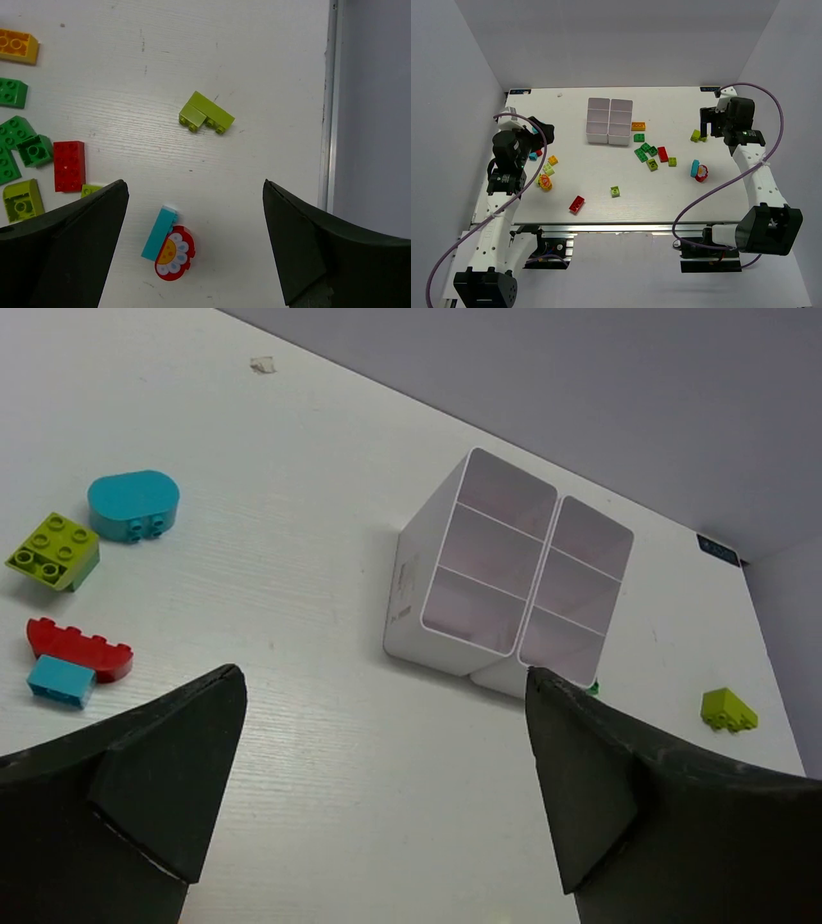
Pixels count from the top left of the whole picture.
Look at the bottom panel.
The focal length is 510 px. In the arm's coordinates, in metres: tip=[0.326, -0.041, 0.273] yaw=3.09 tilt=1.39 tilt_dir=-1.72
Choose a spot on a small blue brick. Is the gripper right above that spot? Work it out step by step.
Small blue brick: at (61, 680)
Where the gripper would land: (215, 795)
Error right in the picture: about -0.109 m
Error up in the picture: about 0.055 m
Picture right, in the arm's axes = (cos(yaw), sin(yaw)) = (cos(3.09), sin(3.09)) = (-0.999, 0.052)
Picture up, in the arm's axes = (-sin(yaw), cos(yaw)) = (-0.052, -0.999)
Move = error right * picture right + error up * picture up = -0.109 * (-0.999, 0.052) + 0.055 * (-0.052, -0.999) = (0.106, -0.061) m
Target = tip + move = (0.326, -0.041) + (0.106, -0.061) = (0.432, -0.102) m
Length of the move = sqrt(0.106^2 + (-0.061)^2) = 0.122 m
Lined up (within 0.02 m)? 0.122 >= 0.02, so no
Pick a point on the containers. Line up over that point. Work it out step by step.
Containers: at (409, 591)
Where the gripper would land: (215, 795)
Error right in the picture: about 0.124 m
Error up in the picture: about 0.174 m
Picture right, in the arm's axes = (cos(yaw), sin(yaw)) = (cos(3.09), sin(3.09)) = (-0.999, 0.052)
Picture up, in the arm's axes = (-sin(yaw), cos(yaw)) = (-0.052, -0.999)
Move = error right * picture right + error up * picture up = 0.124 * (-0.999, 0.052) + 0.174 * (-0.052, -0.999) = (-0.133, -0.167) m
Target = tip + move = (0.326, -0.041) + (-0.133, -0.167) = (0.193, -0.208) m
Length of the move = sqrt((-0.133)^2 + (-0.167)^2) = 0.213 m
Lined up already (within 0.02 m)? 0.213 >= 0.02, so no
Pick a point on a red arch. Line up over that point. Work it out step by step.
Red arch: at (80, 648)
Where the gripper would land: (215, 795)
Error right in the picture: about -0.104 m
Error up in the picture: about 0.078 m
Picture right, in the arm's axes = (cos(yaw), sin(yaw)) = (cos(3.09), sin(3.09)) = (-0.999, 0.052)
Picture up, in the arm's axes = (-sin(yaw), cos(yaw)) = (-0.052, -0.999)
Move = error right * picture right + error up * picture up = -0.104 * (-0.999, 0.052) + 0.078 * (-0.052, -0.999) = (0.100, -0.083) m
Target = tip + move = (0.326, -0.041) + (0.100, -0.083) = (0.426, -0.124) m
Length of the move = sqrt(0.100^2 + (-0.083)^2) = 0.130 m
Lined up already (within 0.02 m)? 0.130 >= 0.02, so no
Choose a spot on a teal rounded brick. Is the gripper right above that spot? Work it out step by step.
Teal rounded brick: at (132, 504)
Where the gripper would land: (215, 795)
Error right in the picture: about -0.100 m
Error up in the picture: about 0.193 m
Picture right, in the arm's axes = (cos(yaw), sin(yaw)) = (cos(3.09), sin(3.09)) = (-0.999, 0.052)
Picture up, in the arm's axes = (-sin(yaw), cos(yaw)) = (-0.052, -0.999)
Move = error right * picture right + error up * picture up = -0.100 * (-0.999, 0.052) + 0.193 * (-0.052, -0.999) = (0.090, -0.198) m
Target = tip + move = (0.326, -0.041) + (0.090, -0.198) = (0.416, -0.239) m
Length of the move = sqrt(0.090^2 + (-0.198)^2) = 0.217 m
Lined up (within 0.02 m)? 0.217 >= 0.02, so no
